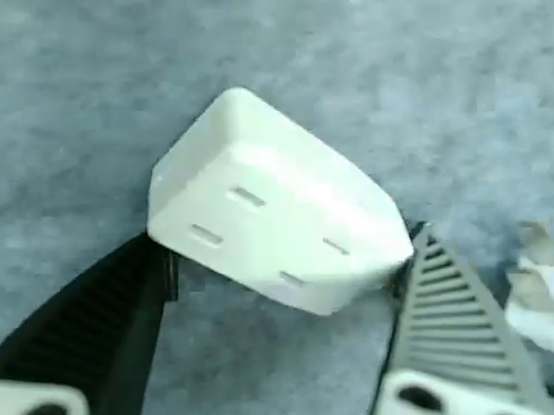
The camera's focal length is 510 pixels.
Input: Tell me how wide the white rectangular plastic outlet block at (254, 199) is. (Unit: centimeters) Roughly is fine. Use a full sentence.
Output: The breadth of the white rectangular plastic outlet block at (254, 199) is about 4 cm.
